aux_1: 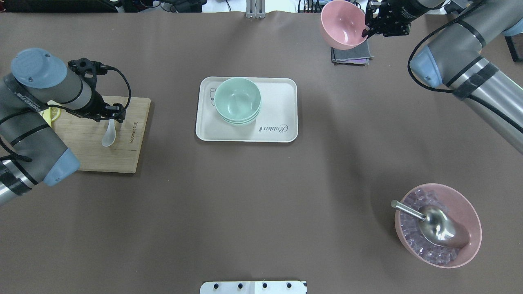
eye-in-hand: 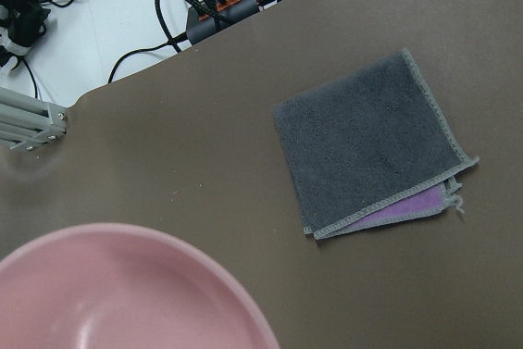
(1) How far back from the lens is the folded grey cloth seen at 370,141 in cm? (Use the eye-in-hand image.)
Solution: It's about 34.1 cm away.
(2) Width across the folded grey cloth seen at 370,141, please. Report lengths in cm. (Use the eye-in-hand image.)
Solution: Maybe 12.9 cm.
